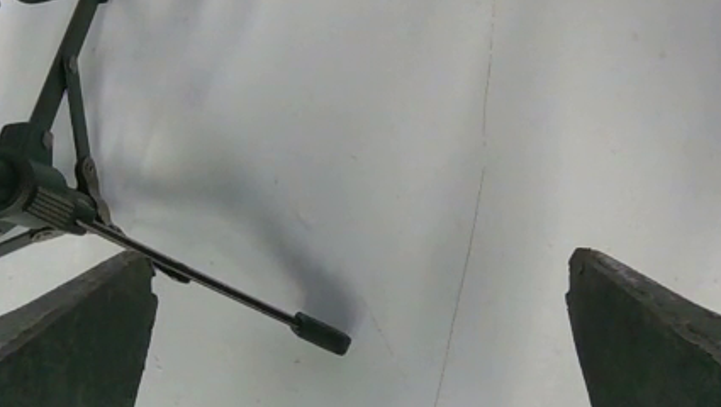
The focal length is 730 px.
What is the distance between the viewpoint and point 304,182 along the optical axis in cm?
29.3

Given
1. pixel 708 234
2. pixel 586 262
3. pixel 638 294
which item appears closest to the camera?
pixel 638 294

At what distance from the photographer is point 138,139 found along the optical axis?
12.00 inches

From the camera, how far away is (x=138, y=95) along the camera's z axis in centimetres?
30.8

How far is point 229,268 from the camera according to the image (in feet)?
0.952

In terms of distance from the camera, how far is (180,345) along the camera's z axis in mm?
287

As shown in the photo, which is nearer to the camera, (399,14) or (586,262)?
(586,262)

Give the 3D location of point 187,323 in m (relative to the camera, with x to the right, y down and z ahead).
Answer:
(-0.068, 0.047, 0.288)

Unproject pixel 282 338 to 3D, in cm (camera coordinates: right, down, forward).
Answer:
(-3.0, 5.2, 28.3)

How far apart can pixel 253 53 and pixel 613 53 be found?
146 millimetres

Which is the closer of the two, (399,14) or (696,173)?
(696,173)

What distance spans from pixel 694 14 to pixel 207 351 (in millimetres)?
233

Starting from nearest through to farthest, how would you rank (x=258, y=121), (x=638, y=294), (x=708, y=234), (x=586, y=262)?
(x=638, y=294) → (x=586, y=262) → (x=708, y=234) → (x=258, y=121)

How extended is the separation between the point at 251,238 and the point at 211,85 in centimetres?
6.8

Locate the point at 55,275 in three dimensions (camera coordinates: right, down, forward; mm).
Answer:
(-125, 29, 299)

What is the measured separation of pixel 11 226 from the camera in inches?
9.70

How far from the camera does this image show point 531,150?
0.283m

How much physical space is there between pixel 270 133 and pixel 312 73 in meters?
0.030

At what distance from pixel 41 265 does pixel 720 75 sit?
281mm

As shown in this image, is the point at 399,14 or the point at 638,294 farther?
the point at 399,14

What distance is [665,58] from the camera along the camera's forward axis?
0.928 ft

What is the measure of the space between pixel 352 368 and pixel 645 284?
17.1 centimetres

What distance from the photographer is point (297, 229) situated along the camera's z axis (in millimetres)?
289
